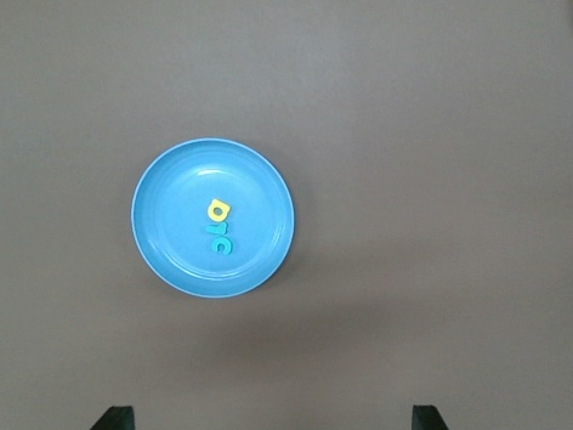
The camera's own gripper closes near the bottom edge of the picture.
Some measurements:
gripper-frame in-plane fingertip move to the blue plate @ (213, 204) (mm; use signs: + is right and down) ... -104, -66
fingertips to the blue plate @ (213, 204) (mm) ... 446
